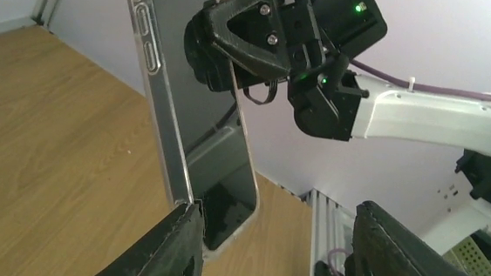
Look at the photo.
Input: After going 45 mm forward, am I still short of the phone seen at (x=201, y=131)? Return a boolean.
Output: true
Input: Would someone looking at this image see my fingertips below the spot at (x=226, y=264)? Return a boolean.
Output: false
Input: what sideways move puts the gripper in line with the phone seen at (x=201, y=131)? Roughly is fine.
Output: 33 mm left
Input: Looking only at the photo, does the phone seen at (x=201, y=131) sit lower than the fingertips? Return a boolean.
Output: false
